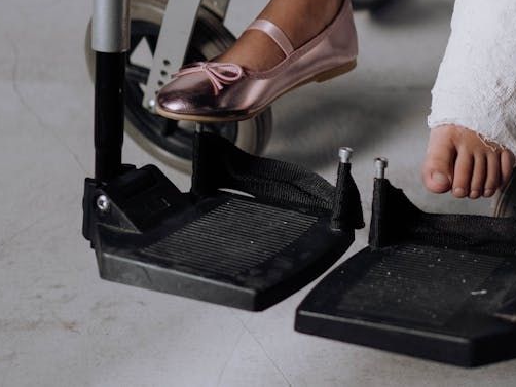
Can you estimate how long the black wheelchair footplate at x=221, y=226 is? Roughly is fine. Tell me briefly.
Roughly 0.2 metres.
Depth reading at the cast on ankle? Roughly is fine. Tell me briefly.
Maybe 1.3 metres.
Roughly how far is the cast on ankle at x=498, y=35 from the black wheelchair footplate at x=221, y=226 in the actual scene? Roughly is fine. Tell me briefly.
Just about 0.2 metres.
